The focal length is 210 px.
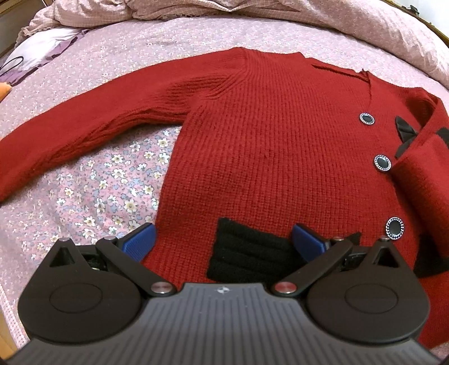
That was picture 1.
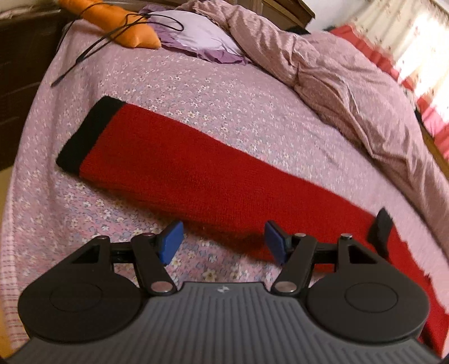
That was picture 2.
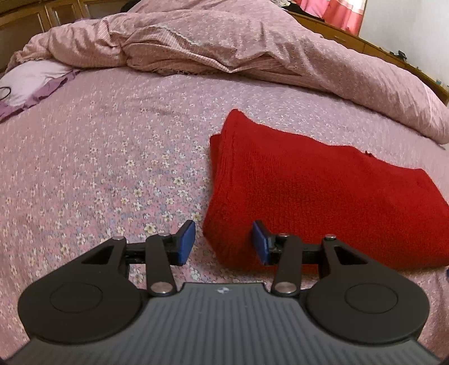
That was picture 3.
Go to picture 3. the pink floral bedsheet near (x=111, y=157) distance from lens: 25.4 cm
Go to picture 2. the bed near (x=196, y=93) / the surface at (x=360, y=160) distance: 45.4 cm
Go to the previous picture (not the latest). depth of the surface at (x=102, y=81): 25.2 cm
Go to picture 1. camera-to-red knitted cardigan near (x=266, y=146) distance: 18.2 cm
